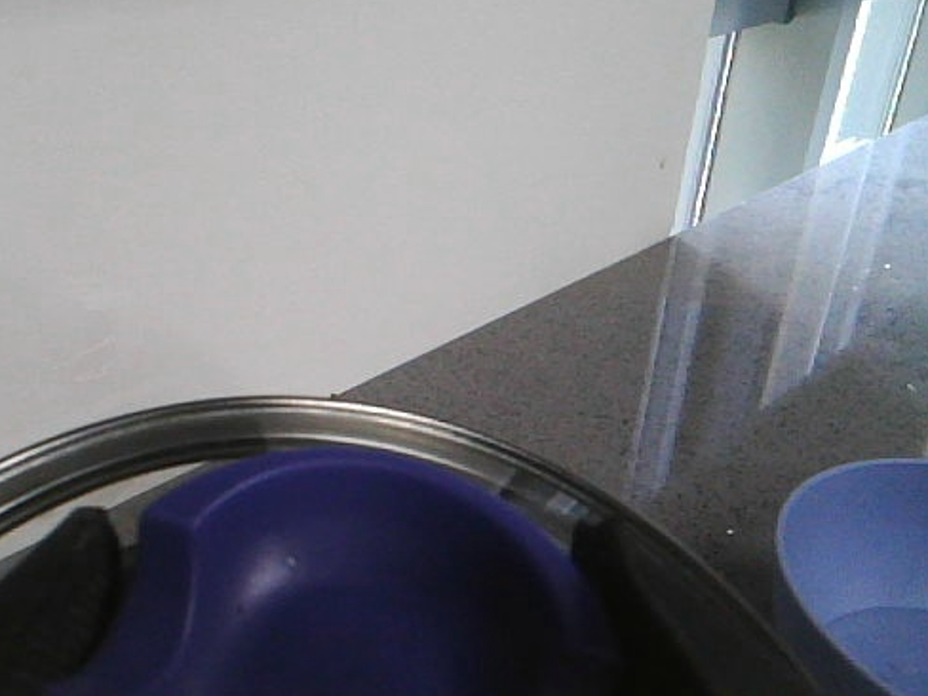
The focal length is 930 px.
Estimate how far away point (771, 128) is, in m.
1.549
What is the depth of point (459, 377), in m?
0.547
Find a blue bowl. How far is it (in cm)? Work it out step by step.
Location: (348, 630)
Edge pixels: (115, 629), (605, 629)
Size in the image = 605 - 115 = 490 px
Real size: about 4.9 cm
Depth = focal length * real size / size in the image = 930 * 4.9 / 490 = 9.3 cm
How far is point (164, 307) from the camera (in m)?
0.418
